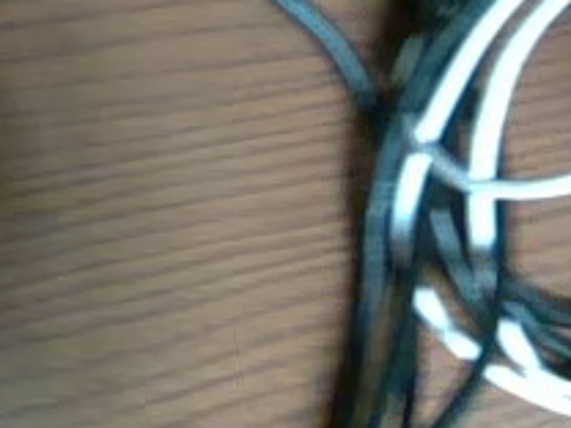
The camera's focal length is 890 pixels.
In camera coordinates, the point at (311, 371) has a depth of 18.7 centimeters.
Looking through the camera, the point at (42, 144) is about 15.9 centimeters away.
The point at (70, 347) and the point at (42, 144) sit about 3.7 centimeters from each other.
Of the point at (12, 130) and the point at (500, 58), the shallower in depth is the point at (12, 130).
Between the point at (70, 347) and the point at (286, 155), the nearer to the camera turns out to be the point at (70, 347).
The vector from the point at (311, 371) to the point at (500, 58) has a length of 7.5 centimeters.
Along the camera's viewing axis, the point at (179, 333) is 17.0 centimeters out.
